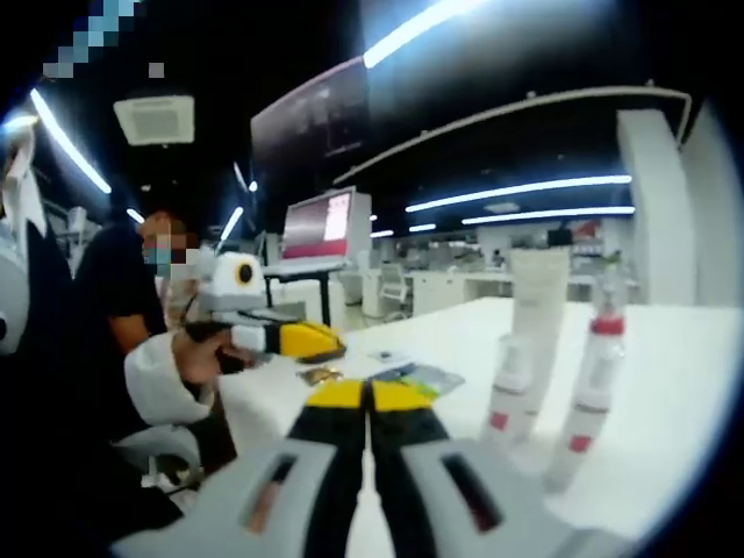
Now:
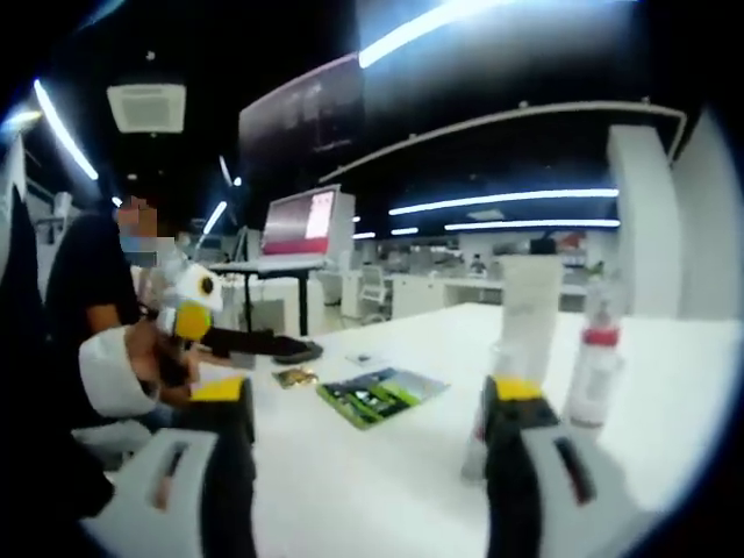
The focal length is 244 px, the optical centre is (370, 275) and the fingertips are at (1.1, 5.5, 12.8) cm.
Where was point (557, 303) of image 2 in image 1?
[565, 295]
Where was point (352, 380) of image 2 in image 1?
[375, 376]
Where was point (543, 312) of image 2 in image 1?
[548, 306]
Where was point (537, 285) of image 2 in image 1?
[541, 281]
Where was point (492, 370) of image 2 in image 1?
[499, 363]
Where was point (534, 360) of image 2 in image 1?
[540, 352]
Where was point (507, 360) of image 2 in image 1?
[514, 354]
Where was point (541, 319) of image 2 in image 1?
[547, 312]
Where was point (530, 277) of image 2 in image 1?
[535, 273]
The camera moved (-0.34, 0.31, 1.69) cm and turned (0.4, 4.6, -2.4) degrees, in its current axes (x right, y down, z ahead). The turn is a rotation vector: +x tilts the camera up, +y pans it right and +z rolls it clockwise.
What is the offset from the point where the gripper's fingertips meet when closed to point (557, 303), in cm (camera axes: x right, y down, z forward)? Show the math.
Match in image 1: (565, 295)
Lens distortion: too large to triangulate
Estimated depth: about 16.0 cm
Right of the camera: about 15.8 cm
Down from the camera: about 2.4 cm
From the fingertips = (right, down, depth) - fingertips = (15.8, 2.4, 16.0) - (1.1, 5.5, 12.8) = (14.7, -3.1, 3.2) cm
Would the fingertips close on that exact spot? no
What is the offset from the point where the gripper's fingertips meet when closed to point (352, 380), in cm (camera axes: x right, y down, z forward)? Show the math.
Match in image 1: (375, 376)
Lens distortion: small
Corrected for the turn = (375, 376) rotated by (-0.4, -4.6, 2.4) degrees = (351, 378)
Disparity in y = 378 - 380 = -2 px, too small to triangulate
Estimated depth: about 36.0 cm
Right of the camera: about -2.7 cm
Down from the camera: about 16.6 cm
From the fingertips = (right, down, depth) - fingertips = (-2.7, 16.6, 36.0) - (1.1, 5.5, 12.8) = (-3.8, 11.1, 23.2) cm
Would the fingertips close on that exact spot? no
